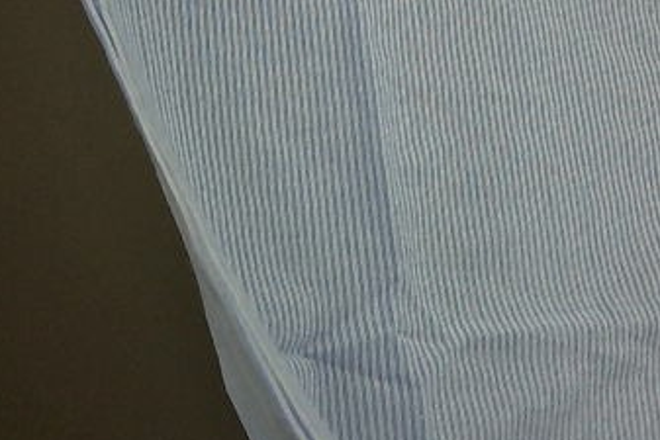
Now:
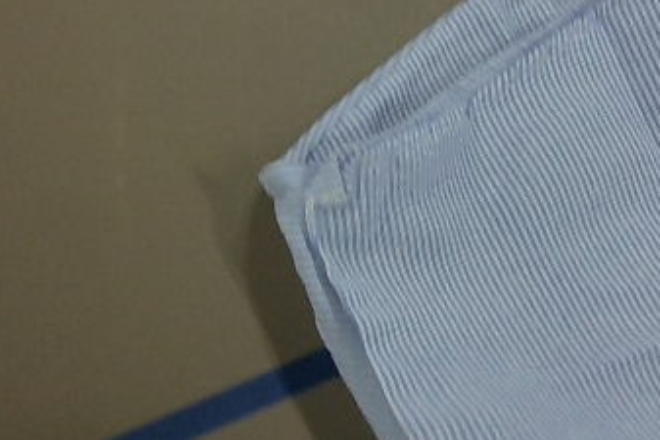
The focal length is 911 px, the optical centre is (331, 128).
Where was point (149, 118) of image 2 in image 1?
out of view
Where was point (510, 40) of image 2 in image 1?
out of view
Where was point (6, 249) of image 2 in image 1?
out of view
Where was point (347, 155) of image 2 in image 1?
out of view
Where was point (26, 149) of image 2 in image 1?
out of view
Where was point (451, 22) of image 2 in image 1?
out of view
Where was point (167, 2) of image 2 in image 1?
out of view
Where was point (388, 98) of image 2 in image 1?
out of view
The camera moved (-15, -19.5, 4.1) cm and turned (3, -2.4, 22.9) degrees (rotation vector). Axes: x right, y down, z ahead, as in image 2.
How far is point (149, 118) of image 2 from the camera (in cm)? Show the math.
Same point in image 1: out of view, so can't triangulate
Depth by eye ≈ 30.4 cm
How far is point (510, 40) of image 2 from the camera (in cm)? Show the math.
Same point in image 1: out of view, so can't triangulate
Depth by eye ≈ 33.2 cm
